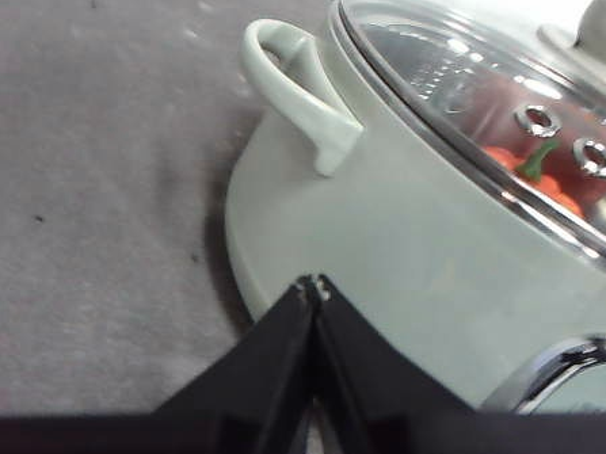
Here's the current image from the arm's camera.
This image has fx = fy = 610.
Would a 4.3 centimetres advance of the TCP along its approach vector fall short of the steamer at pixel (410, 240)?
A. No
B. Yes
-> B
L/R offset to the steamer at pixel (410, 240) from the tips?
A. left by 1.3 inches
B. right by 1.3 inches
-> B
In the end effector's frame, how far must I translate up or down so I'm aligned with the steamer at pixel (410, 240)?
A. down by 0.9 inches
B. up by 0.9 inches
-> A
